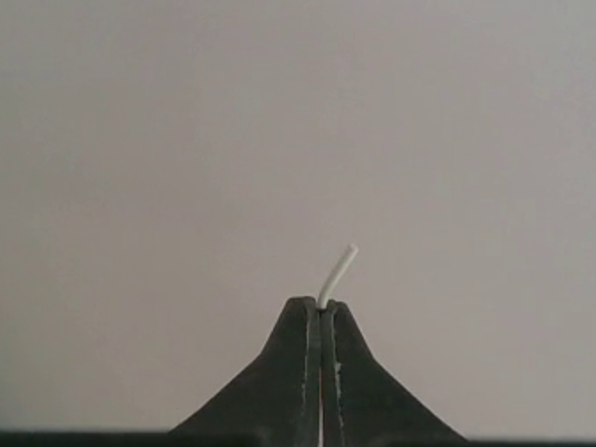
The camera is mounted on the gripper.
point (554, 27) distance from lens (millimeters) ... 229
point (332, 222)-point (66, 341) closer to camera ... point (332, 222)
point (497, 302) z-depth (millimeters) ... 275
